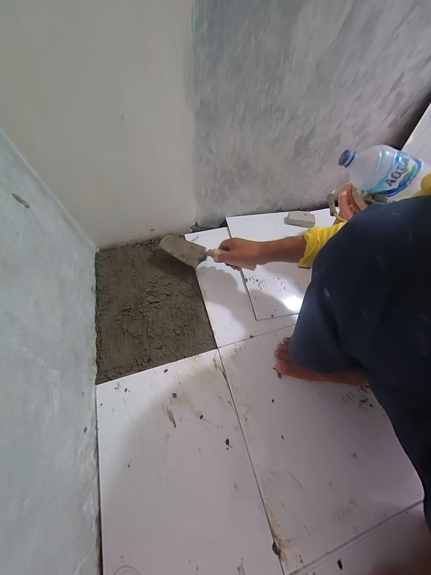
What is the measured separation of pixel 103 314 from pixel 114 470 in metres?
0.344

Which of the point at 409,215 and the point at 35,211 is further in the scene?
the point at 35,211

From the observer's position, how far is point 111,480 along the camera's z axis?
1.228ft

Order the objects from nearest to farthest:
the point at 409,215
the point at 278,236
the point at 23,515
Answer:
the point at 409,215
the point at 23,515
the point at 278,236

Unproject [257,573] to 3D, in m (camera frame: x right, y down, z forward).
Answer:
(0.073, 0.500, 0.333)

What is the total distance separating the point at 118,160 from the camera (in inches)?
17.93

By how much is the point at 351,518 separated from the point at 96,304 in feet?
2.443

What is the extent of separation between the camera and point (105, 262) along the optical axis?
59.6 cm

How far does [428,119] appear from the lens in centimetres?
55.3

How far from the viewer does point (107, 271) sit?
1.917ft

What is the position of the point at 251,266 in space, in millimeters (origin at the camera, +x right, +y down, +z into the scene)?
(97, -55, 506)

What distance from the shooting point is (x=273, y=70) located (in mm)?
400

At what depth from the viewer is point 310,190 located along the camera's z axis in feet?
2.394

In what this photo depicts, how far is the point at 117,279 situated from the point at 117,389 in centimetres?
30.1

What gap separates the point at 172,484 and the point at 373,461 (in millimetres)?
428

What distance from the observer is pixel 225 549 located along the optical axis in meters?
0.344

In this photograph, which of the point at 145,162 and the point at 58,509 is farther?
the point at 145,162

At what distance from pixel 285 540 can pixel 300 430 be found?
0.175 metres

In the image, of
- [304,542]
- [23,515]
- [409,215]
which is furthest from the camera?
[304,542]

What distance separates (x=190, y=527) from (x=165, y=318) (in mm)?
413

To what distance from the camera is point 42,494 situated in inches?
10.00

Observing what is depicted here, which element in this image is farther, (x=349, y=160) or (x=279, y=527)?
(x=349, y=160)

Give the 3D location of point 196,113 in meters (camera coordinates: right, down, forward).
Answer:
(-0.040, -0.377, 0.413)
